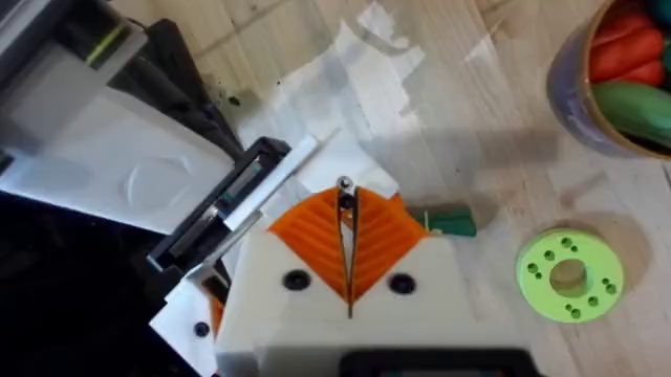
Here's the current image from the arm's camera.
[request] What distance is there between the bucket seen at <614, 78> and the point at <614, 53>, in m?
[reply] Looks like 0.019 m.
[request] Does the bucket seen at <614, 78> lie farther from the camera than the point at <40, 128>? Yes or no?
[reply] yes
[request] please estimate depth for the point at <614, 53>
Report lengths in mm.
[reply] The depth is 297 mm.
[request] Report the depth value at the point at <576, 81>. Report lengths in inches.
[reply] Around 11.3 in.
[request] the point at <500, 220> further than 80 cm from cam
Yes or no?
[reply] no
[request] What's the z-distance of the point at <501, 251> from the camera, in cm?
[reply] Close to 38.9 cm.
